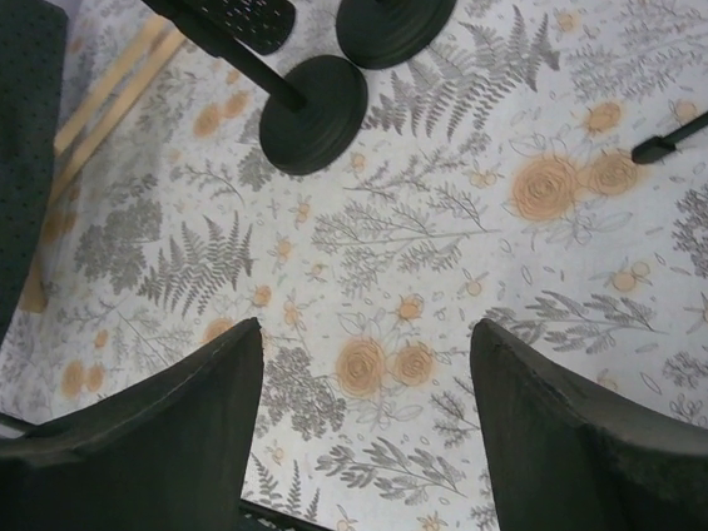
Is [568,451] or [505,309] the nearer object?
[568,451]

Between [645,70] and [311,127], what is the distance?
247mm

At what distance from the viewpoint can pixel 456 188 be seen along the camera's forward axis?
0.377 meters

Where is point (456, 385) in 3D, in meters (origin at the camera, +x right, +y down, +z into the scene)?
(0.065, 0.075, 0.338)

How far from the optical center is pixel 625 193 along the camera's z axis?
12.29 inches

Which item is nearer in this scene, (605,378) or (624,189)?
(605,378)

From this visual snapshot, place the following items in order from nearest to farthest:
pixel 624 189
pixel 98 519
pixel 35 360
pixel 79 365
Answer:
pixel 98 519, pixel 624 189, pixel 79 365, pixel 35 360

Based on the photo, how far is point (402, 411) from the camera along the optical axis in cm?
35.3

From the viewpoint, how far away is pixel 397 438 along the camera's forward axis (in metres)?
0.350

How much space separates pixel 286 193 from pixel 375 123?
98mm

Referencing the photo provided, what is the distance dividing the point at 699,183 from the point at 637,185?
0.104 feet

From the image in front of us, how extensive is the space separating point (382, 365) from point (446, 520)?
4.11 inches

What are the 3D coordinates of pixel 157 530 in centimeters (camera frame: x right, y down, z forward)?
(-2.8, 3.8, 7.8)

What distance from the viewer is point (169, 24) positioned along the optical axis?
61.7 cm

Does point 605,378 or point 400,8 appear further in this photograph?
point 400,8

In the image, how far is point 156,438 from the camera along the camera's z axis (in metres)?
0.078

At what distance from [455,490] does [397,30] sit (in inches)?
13.32

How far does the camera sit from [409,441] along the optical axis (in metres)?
0.345

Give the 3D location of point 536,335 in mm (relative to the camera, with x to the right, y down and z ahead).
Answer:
(109, 41, 318)

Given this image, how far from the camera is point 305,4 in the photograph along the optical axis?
52.7 cm

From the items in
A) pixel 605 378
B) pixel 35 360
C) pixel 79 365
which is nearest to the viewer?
pixel 605 378

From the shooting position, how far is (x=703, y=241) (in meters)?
0.283

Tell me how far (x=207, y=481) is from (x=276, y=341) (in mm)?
332
